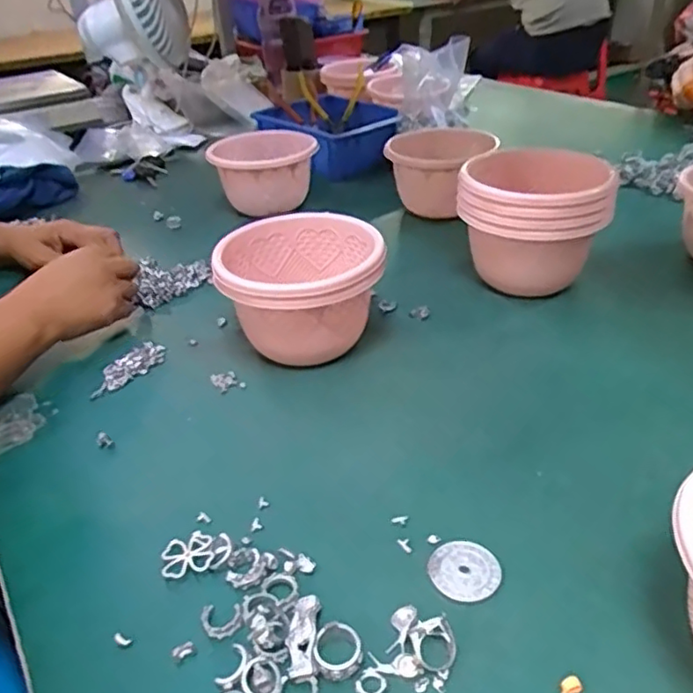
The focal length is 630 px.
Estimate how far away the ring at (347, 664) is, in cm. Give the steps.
Opposite edges: (337, 621), (337, 681)
Real size ≈ 3.3 cm
Size in the image = 681 − 621 = 60 px
Distance = focal length × real size / size in the image = 630 × 3.3 / 60 = 34.6 cm
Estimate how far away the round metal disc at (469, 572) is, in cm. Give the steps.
Opposite edges: (427, 572), (502, 572)
Real size ≈ 4.7 cm
Size in the image = 502 − 427 = 75 px
Distance = focal length × real size / size in the image = 630 × 4.7 / 75 = 39.5 cm
